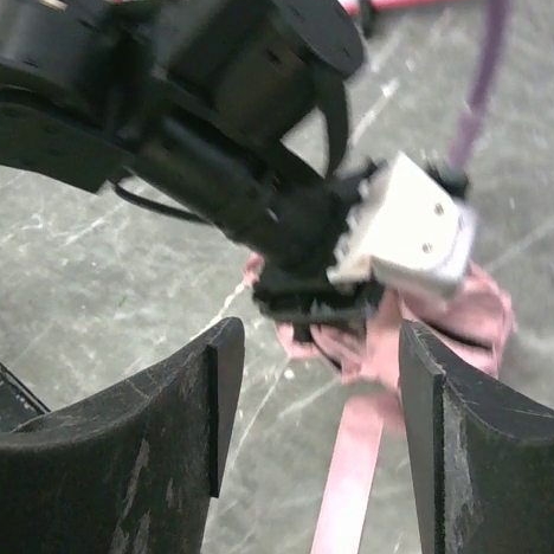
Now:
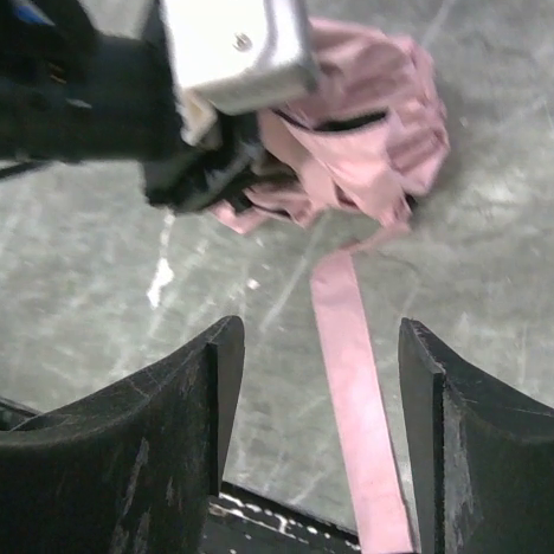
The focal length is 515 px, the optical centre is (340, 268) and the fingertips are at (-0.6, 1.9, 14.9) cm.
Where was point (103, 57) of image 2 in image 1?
[311, 191]
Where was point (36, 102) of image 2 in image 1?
[251, 193]
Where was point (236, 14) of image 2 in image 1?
[432, 229]
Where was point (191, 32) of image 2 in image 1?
[393, 221]
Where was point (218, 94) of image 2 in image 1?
[386, 268]
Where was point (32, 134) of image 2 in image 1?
[231, 210]
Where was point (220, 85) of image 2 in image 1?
[393, 265]
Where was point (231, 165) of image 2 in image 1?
[344, 310]
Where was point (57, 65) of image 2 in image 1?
[278, 178]
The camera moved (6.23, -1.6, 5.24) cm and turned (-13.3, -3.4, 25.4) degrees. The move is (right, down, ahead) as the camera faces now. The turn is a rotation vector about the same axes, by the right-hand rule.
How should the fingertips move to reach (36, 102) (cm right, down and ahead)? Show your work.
Same point in image 1: (251, 193)
Lens distortion: small
Without the rotation = (251, 193) rotated by (13.3, 3.4, -25.4) degrees = (226, 112)
Disparity in x = 226 - 36 = 190 px
Pixels from centre = 226 - 340 = -114 px
Depth = (focal length * move right - pixels from centre * move ahead) / disparity = (515 * 6.23 - (-114) * 5.24) / 190 = (3208.45 - (-597.36)) / 190 = 3805.81 / 190 = 20.0 cm
Right of the camera ≈ -11.9 cm
Down from the camera ≈ -6.6 cm
From the fingertips = (right, down, depth) - fingertips = (-11.9, -6.6, 20.0) - (-0.6, 1.9, 14.9) = (-11.3, -8.5, 5.1) cm
Would closing now pinch that exact spot? no
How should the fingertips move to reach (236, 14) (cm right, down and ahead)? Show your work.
Same point in image 1: (432, 229)
Lens distortion: small
Without the rotation = (432, 229) rotated by (13.3, 3.4, -25.4) degrees = (414, 61)
Disparity in x = 414 - 236 = 178 px
Pixels from centre = 414 - 340 = 74 px
Depth = (focal length * move right - pixels from centre * move ahead) / disparity = (515 * 6.23 - 74 * 5.24) / 178 = (3208.45 - 387.76) / 178 = 2820.69 / 178 = 15.8 cm
Right of the camera = (x - centre x) * depth / focal length = (236 - 340) * 15.8 / 515 = -3.2 cm
Down from the camera = (y - centre y) * depth / focal length = (14 - 268) * 15.8 / 515 = -7.8 cm
From the fingertips = (right, down, depth) - fingertips = (-3.2, -7.8, 15.8) - (-0.6, 1.9, 14.9) = (-2.6, -9.7, 0.9) cm
Would closing now pinch that exact spot? no
